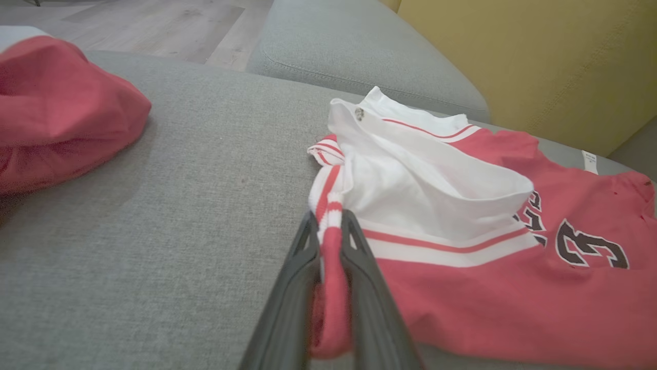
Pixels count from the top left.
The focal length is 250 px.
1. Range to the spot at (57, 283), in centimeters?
10.9 cm
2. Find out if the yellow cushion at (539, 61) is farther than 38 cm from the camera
yes
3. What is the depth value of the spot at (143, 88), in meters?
0.230 m
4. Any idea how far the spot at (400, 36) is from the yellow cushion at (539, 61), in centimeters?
34.2 cm
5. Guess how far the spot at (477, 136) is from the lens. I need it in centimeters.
26.1 cm
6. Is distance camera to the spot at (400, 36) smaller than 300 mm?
no
